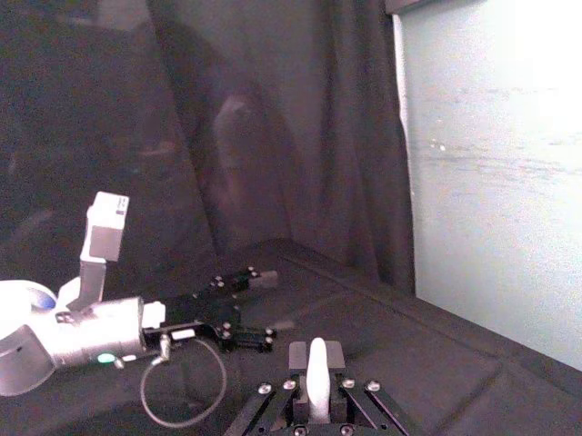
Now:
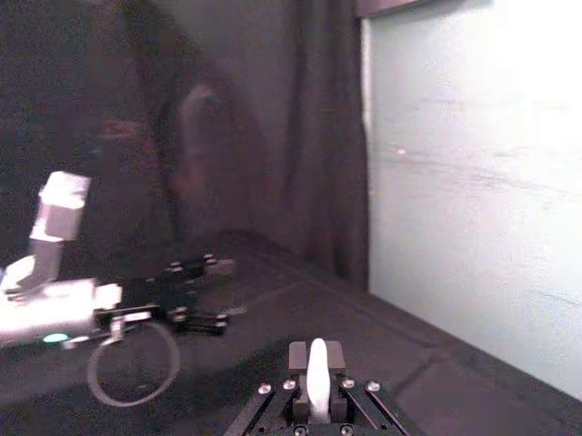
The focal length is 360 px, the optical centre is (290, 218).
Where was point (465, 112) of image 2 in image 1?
[511, 100]
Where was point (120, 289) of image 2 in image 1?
[164, 307]
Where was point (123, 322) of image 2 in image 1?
[169, 340]
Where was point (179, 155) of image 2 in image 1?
[215, 169]
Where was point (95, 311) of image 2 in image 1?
[142, 330]
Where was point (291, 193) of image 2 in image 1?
[329, 199]
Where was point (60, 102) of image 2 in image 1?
[101, 125]
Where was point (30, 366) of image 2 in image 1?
[85, 384]
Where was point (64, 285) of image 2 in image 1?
[111, 305]
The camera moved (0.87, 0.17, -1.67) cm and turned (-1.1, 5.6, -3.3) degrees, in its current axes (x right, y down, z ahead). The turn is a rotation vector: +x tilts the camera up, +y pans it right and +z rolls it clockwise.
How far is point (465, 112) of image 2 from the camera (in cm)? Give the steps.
In image 1: (511, 100)
Lens distortion: small
With the camera's turn undone = (511, 100) rotated by (1.1, -5.6, 3.3) degrees = (472, 110)
Disparity in x = 472 - 465 = 7 px, too small to triangulate
Depth ≈ 69.2 cm
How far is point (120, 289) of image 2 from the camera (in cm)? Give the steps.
In image 1: (164, 307)
Lens distortion: small
With the camera's turn undone = (164, 307) rotated by (1.1, -5.6, 3.3) degrees = (119, 295)
Disparity in y = 295 - 289 = 6 px, too small to triangulate
Depth ≈ 38.5 cm
